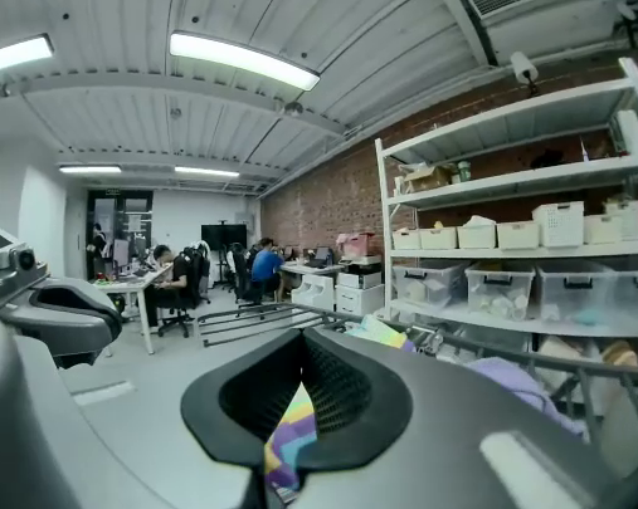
range to the surface at 321,82: 1.64 m.
distance from camera to the surface at 283,156: 3.50 m.
camera distance difference the surface at 344,230 vs the surface at 448,165: 1.75 m.
the surface at 315,171 depth estimate: 3.27 m.
distance between the surface at 274,123 and the surface at 283,156: 1.15 m.
the surface at 344,230 ↔ the surface at 315,171 distance: 1.32 m.
the surface at 319,282 observed depth: 2.23 m.
the surface at 319,282 → the surface at 321,82 length: 2.33 m.
